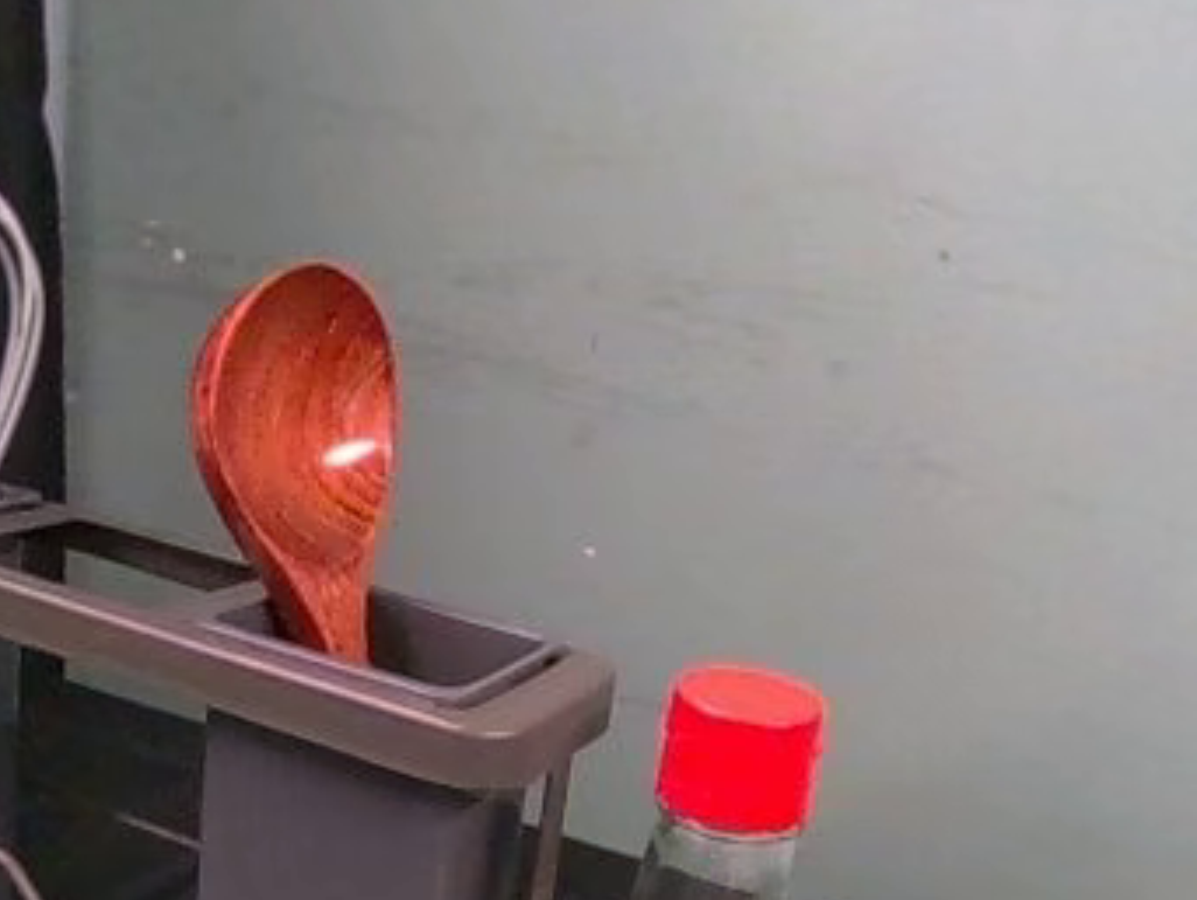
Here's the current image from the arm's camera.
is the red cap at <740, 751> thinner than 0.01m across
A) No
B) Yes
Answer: A
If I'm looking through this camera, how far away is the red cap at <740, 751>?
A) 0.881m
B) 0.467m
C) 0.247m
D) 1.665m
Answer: C
